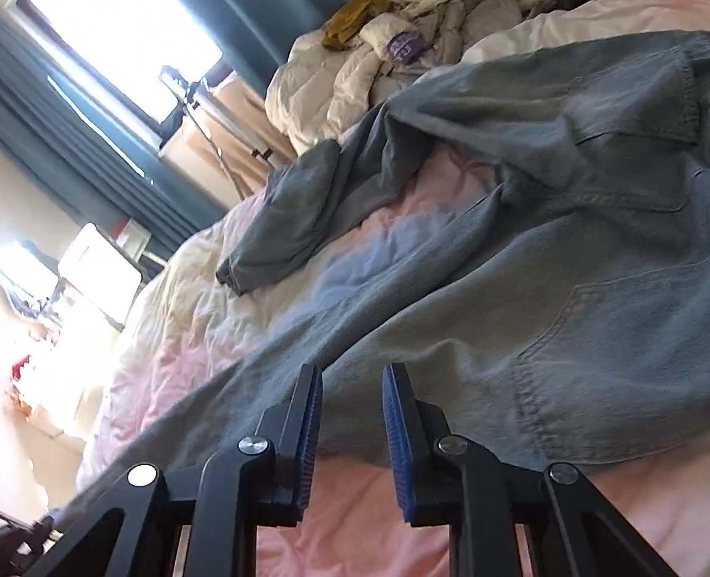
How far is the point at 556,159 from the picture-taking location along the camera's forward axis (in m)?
0.244

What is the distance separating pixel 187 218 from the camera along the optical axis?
1.768 m

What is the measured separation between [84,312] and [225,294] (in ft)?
4.070

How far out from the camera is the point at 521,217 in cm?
28.5

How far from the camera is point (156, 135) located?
1634 millimetres

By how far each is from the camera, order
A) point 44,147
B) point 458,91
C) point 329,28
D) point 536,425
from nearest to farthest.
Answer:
point 536,425, point 458,91, point 329,28, point 44,147

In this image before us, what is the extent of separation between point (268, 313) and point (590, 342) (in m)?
0.379

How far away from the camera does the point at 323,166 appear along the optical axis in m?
0.472

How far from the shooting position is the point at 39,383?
1.004 m

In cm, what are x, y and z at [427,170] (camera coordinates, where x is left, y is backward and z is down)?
(-8.4, -40.8, -13.5)

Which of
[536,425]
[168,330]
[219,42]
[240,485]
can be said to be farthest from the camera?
[219,42]

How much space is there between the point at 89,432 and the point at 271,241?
1252mm

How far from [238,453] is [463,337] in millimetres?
208

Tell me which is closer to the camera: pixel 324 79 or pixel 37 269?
pixel 324 79

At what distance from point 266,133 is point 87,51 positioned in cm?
114.6

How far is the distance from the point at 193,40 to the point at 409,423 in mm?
1848

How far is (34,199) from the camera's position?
1.495m

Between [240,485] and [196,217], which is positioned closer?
[240,485]

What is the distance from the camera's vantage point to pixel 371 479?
0.795 feet

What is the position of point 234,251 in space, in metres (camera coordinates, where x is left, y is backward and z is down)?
(0.172, -0.509, -0.053)

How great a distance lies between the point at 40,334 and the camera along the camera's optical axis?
4.169 feet

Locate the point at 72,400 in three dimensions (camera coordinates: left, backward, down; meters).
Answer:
(1.098, -1.085, 0.448)

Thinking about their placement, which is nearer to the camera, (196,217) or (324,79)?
(324,79)
